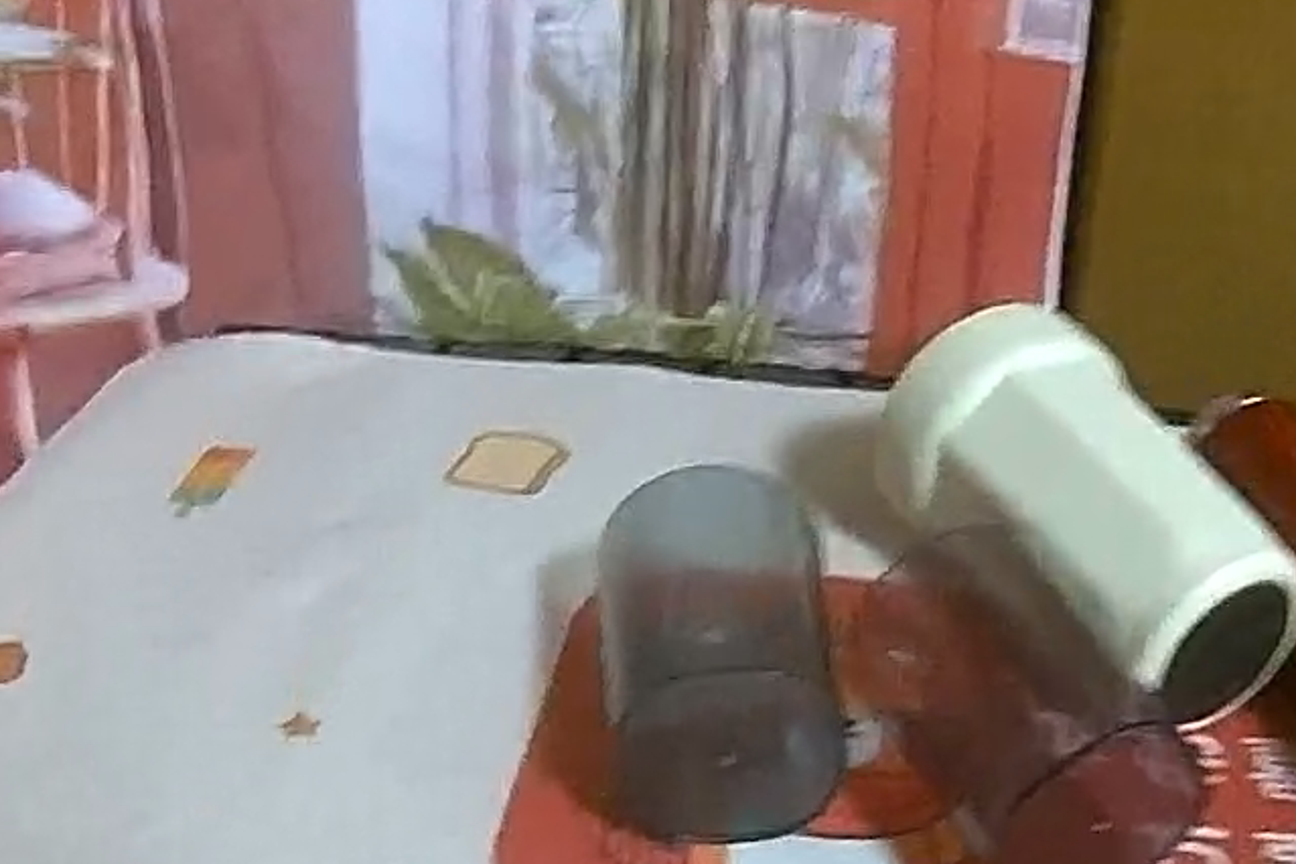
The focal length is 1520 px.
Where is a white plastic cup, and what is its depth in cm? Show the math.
Location: (1017, 418)
Opposite edges: (922, 349), (1259, 686)
Apparent size = sqrt((1259 - 922)^2 + (686 - 349)^2) = 477 px
True size ≈ 15.0 cm
Depth = focal length * true size / apparent size = 1520 * 15.0 / 477 = 47.8 cm
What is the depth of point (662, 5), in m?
0.718
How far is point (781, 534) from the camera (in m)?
0.425
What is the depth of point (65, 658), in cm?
45.2
